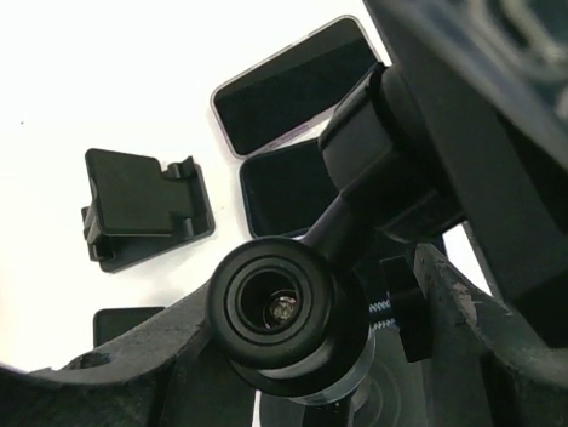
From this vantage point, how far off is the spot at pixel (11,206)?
approx. 54.9 cm
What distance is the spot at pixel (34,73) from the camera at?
approx. 56.7 cm
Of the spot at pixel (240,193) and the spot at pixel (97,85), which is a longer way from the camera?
the spot at pixel (97,85)
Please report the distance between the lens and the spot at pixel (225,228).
approx. 46.2 cm
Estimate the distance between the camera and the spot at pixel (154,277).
approx. 48.0 cm
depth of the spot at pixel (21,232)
approx. 54.0 cm
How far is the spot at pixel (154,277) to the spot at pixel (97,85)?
approx. 20.3 cm
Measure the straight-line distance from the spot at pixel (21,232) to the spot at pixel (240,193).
approx. 23.2 cm
